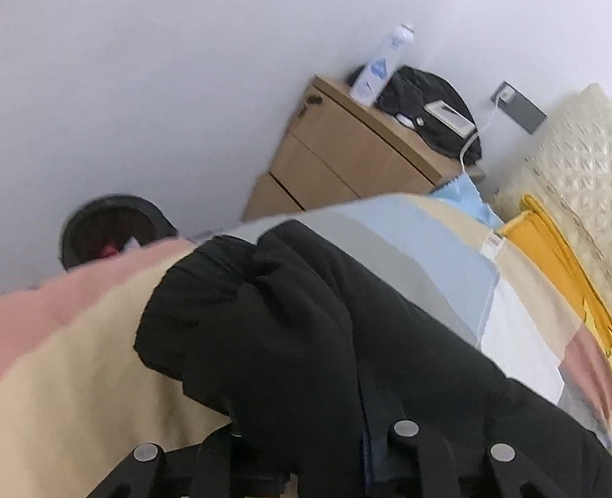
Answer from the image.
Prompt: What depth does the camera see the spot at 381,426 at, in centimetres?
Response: 7.8

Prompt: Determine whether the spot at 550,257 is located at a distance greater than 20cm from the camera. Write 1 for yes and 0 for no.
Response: 1

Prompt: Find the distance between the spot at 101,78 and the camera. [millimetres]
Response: 395

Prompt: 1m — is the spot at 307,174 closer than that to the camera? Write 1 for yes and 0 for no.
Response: 1

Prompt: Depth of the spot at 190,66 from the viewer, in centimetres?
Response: 49.6

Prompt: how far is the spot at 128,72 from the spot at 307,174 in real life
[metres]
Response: 0.486

